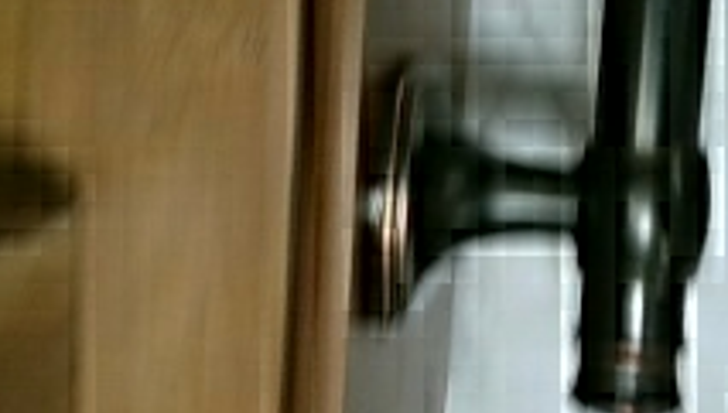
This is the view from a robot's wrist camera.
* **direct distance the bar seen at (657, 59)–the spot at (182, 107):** 8.9 cm
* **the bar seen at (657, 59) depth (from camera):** 19.7 cm
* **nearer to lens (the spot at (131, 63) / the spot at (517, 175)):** the spot at (131, 63)
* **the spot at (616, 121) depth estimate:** 20.1 cm
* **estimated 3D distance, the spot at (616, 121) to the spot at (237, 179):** 7.5 cm
